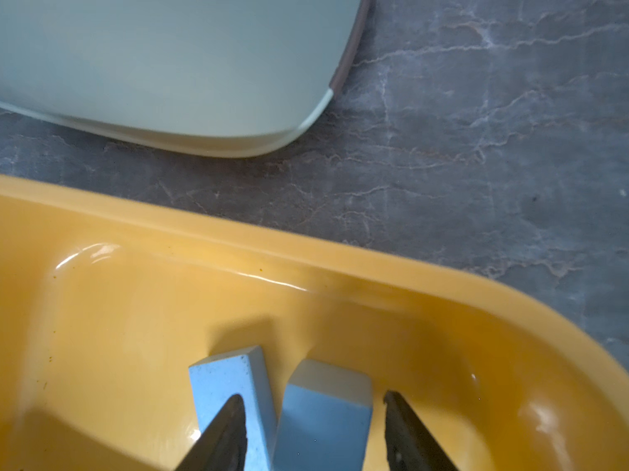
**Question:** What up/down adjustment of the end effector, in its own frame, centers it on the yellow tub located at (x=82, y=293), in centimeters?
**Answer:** 0.2 up

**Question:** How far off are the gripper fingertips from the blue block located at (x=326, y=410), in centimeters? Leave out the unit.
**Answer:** 0.5

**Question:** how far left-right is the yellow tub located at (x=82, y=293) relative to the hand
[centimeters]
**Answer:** 12.3 left

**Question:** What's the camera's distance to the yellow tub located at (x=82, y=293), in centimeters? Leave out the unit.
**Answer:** 14.7

